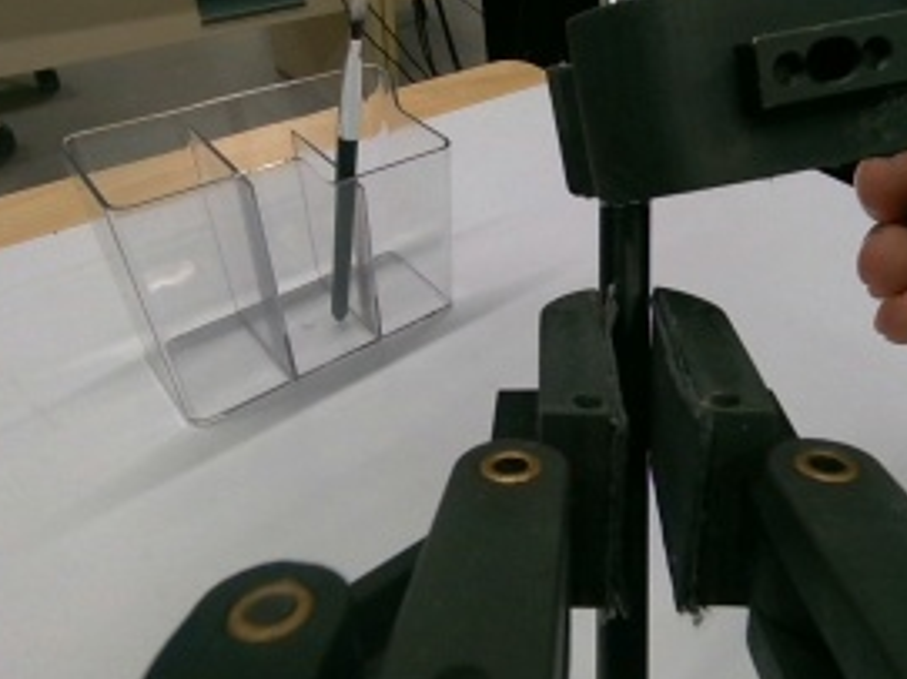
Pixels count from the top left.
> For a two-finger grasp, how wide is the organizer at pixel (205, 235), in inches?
5.0
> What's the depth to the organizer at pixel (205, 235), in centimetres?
24.4
